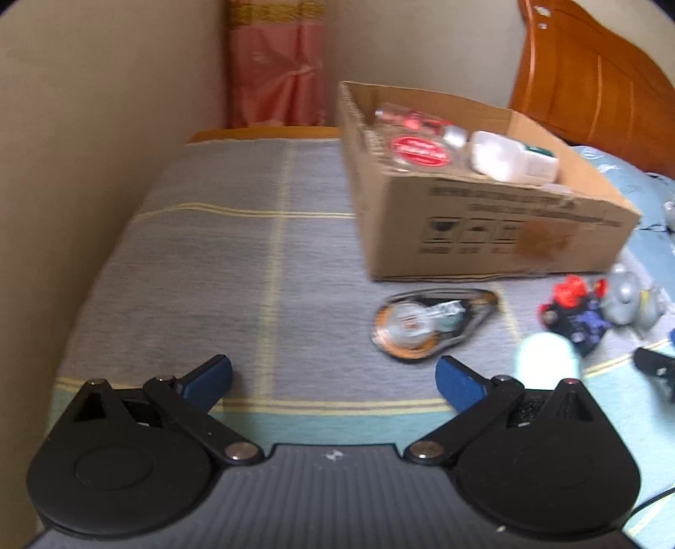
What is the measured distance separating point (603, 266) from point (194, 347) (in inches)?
13.37

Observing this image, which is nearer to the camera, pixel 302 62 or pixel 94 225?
pixel 94 225

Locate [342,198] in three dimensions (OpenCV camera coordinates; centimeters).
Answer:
(0.7, -7.3, 26.4)

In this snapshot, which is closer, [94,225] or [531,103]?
[94,225]

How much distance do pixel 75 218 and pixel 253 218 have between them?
180mm

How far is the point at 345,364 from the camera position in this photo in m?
0.162

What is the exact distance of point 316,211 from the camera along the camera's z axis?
0.813ft

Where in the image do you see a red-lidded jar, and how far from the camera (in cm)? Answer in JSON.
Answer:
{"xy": [417, 150], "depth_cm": 21.5}

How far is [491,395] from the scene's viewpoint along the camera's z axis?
0.265 feet

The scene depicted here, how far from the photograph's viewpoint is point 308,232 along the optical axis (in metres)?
0.229

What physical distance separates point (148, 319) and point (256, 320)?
68 mm

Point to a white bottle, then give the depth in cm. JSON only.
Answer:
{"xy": [506, 158], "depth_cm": 25.5}

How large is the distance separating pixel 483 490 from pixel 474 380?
7.1 centimetres

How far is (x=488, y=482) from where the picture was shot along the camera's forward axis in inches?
1.73

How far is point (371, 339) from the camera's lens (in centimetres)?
17.3

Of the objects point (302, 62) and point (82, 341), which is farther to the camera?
point (302, 62)

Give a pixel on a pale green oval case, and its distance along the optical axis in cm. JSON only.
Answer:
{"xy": [546, 359], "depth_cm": 14.3}

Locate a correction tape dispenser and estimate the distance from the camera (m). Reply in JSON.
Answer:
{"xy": [430, 323], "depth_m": 0.170}

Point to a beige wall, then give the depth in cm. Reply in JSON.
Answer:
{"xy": [84, 169], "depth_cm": 21.7}

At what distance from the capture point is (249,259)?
204 mm

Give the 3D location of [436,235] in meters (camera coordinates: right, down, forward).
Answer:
(0.059, -0.028, 0.173)

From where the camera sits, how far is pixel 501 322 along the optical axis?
18.7cm

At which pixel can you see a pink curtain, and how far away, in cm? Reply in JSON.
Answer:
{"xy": [274, 72], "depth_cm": 62.1}
